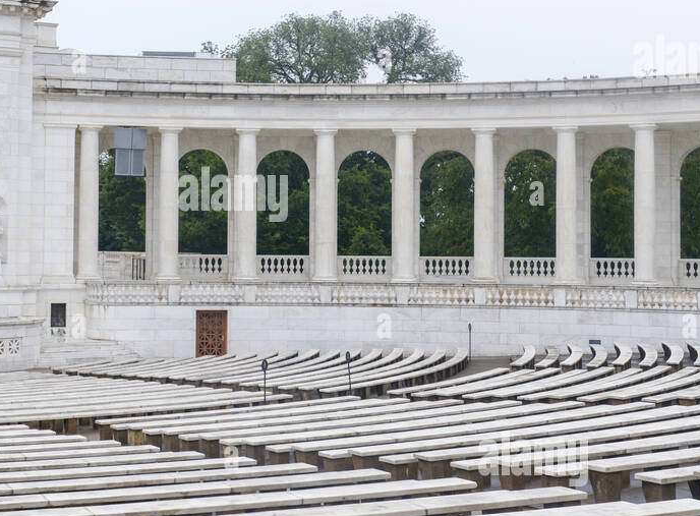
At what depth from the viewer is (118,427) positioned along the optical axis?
20.2m

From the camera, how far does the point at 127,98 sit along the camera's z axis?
2018 inches

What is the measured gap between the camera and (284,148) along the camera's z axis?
2288 inches

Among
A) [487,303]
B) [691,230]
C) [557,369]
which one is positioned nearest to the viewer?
[557,369]

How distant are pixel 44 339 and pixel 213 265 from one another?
14.9 meters

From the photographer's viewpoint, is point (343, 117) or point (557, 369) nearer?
point (557, 369)

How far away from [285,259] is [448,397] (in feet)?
104

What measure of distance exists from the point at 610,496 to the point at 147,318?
36.7m

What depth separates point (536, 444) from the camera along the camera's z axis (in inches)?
660

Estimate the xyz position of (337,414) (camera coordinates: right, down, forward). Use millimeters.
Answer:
(-241, 2865, 21221)

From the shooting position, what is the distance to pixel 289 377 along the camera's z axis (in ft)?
104

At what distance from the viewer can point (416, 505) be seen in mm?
12043

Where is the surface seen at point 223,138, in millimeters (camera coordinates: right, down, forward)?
(-6192, -5831, 56085)

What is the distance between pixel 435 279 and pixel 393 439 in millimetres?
38671

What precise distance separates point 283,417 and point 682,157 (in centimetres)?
4132

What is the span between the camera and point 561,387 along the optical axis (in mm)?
26628

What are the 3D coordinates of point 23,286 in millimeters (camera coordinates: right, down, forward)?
(-13824, 1220, 47930)

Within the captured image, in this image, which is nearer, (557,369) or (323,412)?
(323,412)

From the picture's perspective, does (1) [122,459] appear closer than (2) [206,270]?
Yes

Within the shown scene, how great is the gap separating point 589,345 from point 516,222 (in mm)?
36663

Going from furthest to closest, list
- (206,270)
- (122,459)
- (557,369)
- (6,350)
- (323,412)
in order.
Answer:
(206,270) → (6,350) → (557,369) → (323,412) → (122,459)

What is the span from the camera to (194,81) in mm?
53028

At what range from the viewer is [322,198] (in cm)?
5383
